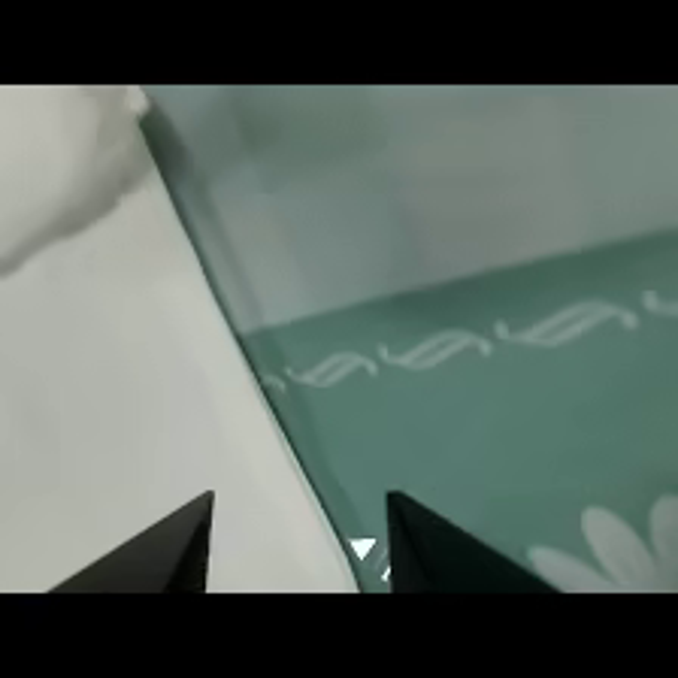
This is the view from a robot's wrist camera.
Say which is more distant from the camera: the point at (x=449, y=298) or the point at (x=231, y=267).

point at (x=231, y=267)

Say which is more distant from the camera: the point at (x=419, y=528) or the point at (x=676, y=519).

point at (x=676, y=519)

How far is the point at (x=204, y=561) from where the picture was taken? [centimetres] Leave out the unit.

18.1

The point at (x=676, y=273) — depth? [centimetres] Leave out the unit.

16.8

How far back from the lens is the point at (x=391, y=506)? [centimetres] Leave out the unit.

18.8

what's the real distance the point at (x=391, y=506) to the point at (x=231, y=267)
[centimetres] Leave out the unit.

9.9

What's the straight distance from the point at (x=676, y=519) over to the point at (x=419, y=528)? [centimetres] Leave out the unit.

8.0

